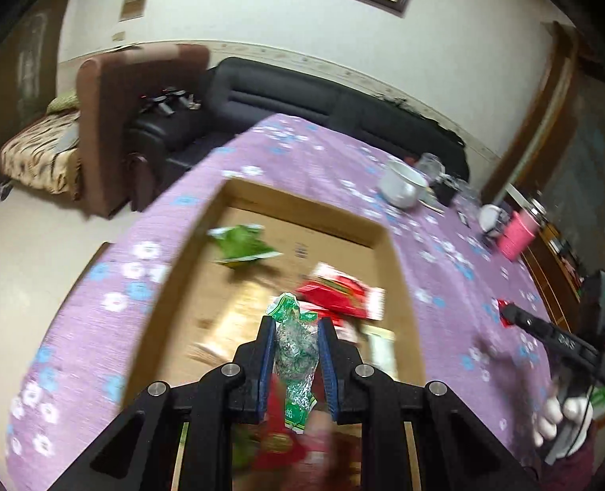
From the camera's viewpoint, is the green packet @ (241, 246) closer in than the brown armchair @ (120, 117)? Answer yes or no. Yes.
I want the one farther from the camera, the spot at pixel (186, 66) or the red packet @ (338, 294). The spot at pixel (186, 66).
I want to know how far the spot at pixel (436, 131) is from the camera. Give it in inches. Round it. 52 inches.
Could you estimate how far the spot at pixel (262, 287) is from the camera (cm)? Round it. 21 centimeters.
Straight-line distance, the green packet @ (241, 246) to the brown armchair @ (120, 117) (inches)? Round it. 47 inches.
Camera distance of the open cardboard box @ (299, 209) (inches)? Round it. 11 inches.
